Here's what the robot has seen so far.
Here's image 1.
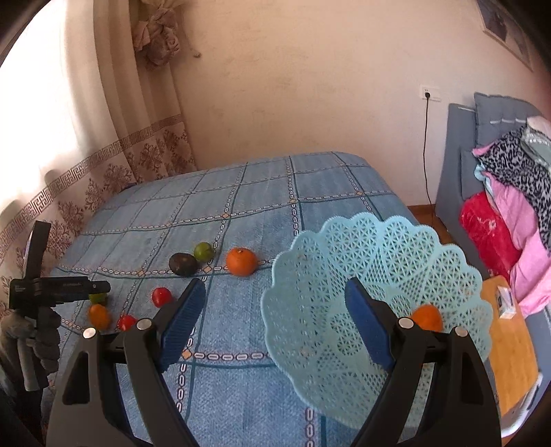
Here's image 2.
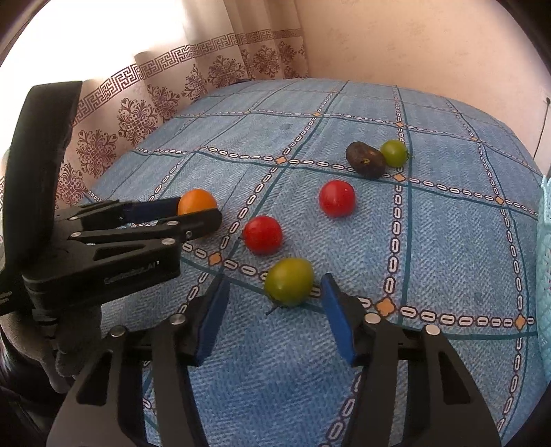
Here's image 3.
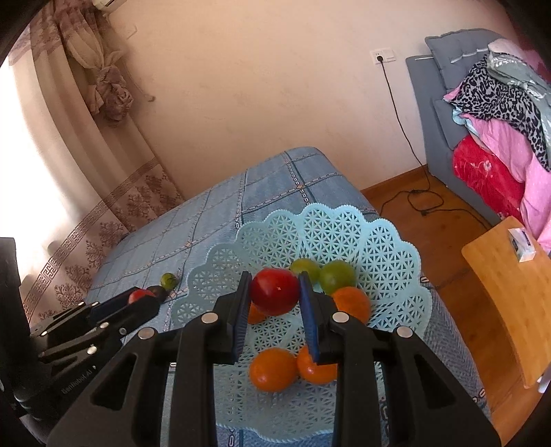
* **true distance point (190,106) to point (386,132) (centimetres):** 123
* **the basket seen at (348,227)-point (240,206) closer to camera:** basket seen at (348,227)
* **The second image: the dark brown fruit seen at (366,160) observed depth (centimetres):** 17
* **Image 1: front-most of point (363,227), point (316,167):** point (363,227)
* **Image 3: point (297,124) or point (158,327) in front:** point (158,327)
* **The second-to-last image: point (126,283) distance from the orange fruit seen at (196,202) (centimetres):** 10
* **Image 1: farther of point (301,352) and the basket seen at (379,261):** basket seen at (379,261)
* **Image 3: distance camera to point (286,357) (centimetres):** 13
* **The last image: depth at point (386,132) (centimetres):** 114
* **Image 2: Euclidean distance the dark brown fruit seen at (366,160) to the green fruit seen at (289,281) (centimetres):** 12
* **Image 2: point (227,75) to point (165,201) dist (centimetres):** 65
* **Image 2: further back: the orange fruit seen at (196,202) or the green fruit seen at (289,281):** orange fruit
